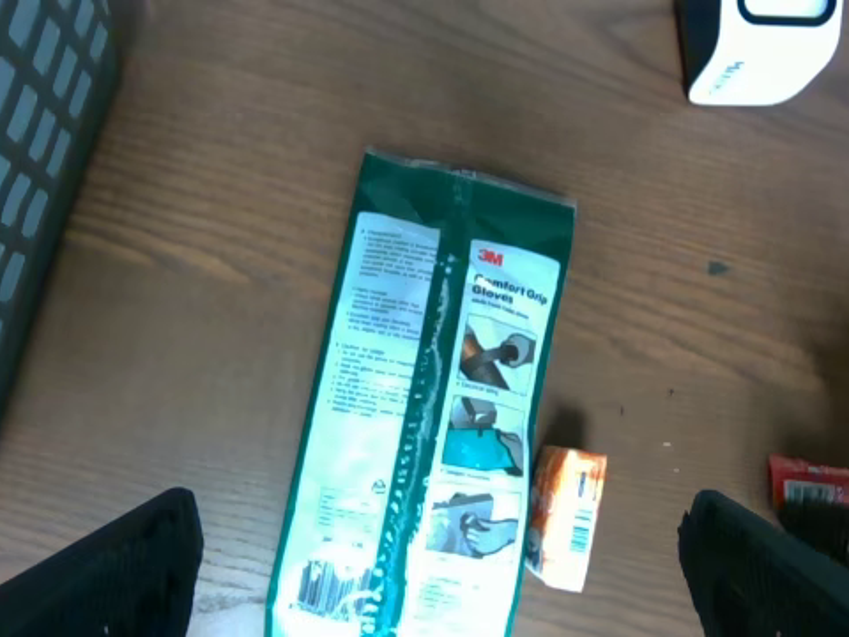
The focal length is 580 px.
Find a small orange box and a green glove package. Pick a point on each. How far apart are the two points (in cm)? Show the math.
Small orange box: pixel (568, 480), depth ≈ 32.2 cm
Green glove package: pixel (400, 554), depth ≈ 31.1 cm
Gap in the image plane ≈ 10.1 cm
Depth gap = 32.2 − 31.1 = 1.1 cm
Distance = √(gap in the image plane² + depth gap²) = √(10.1² + 1.1²) = 10.2 cm
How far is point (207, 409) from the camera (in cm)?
35.1
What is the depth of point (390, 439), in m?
0.317
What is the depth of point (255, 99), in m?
0.386
